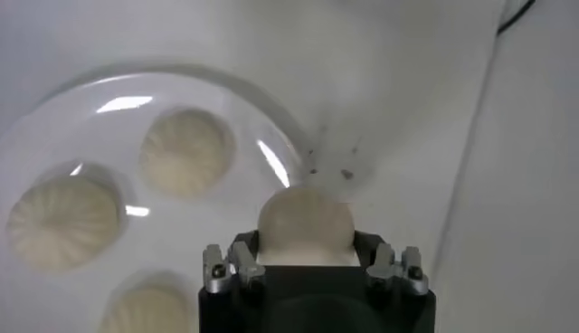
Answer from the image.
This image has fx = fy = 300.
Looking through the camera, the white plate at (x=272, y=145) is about 0.34 m away.
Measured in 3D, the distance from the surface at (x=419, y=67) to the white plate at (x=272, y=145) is 0.23 m.
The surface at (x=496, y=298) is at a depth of 0.28 m.
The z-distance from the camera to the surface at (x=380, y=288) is 0.14 m.
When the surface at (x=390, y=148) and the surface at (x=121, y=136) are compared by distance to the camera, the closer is the surface at (x=121, y=136).
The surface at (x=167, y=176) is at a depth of 0.31 m.
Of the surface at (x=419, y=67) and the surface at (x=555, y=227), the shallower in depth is the surface at (x=555, y=227).
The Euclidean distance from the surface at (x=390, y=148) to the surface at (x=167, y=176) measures 0.27 m.
